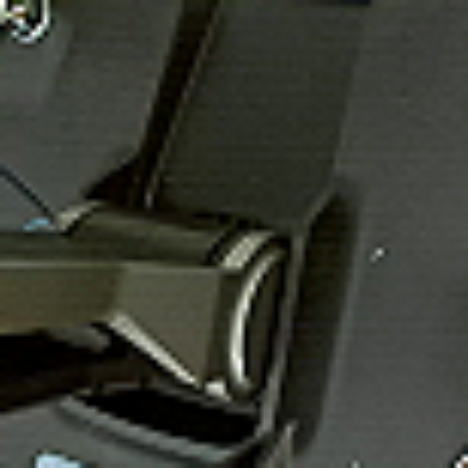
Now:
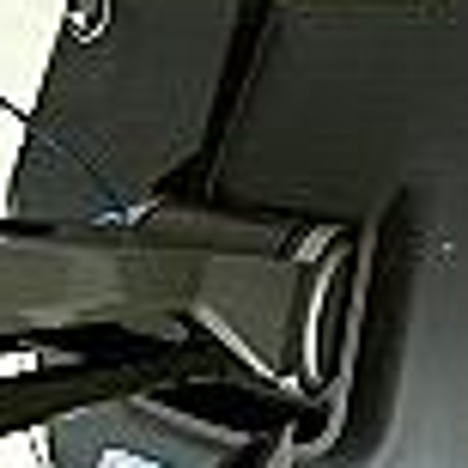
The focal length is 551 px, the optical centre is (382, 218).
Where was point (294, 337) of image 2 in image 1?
[220, 343]
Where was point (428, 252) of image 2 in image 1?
[359, 258]
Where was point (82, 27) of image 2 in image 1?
[21, 27]
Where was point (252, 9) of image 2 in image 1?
[196, 13]
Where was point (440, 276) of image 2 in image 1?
[371, 283]
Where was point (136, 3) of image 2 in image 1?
[76, 4]
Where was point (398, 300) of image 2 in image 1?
[329, 307]
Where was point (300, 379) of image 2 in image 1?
[227, 385]
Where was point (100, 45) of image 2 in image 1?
[40, 45]
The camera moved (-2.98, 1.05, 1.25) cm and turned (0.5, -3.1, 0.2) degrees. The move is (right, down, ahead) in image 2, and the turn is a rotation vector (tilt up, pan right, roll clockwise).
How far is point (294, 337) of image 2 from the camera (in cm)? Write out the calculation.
Same point in image 1: (220, 343)
Lens distortion: small
Without the rotation = (220, 343) rotated by (-0.5, 3.1, -0.2) degrees = (252, 347)
Disparity in x = 252 − 294 = -42 px
Pixels from centre = 252 − 382 = -130 px
Depth = (focal length × move right − pixels from centre × move ahead) / disparity = (551 × (-2.98) − (-130) × 1.25) / (-42) = (-1641.98 − (-162.5)) / (-42) = -1479.48 / (-42) = 35.2 cm
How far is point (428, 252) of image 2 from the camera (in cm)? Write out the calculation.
Same point in image 1: (359, 258)
Lens distortion: small
Without the rotation = (359, 258) rotated by (-0.5, 3.1, -0.2) degrees = (389, 263)
Disparity in x = 389 − 428 = -39 px
Pixels from centre = 389 − 382 = 7 px
Depth = (focal length × move right − pixels from centre × move ahead) / disparity = (551 × (-2.98) − 7 × 1.25) / (-39) = (-1641.98 − 8.75) / (-39) = -1650.73 / (-39) = 42.3 cm
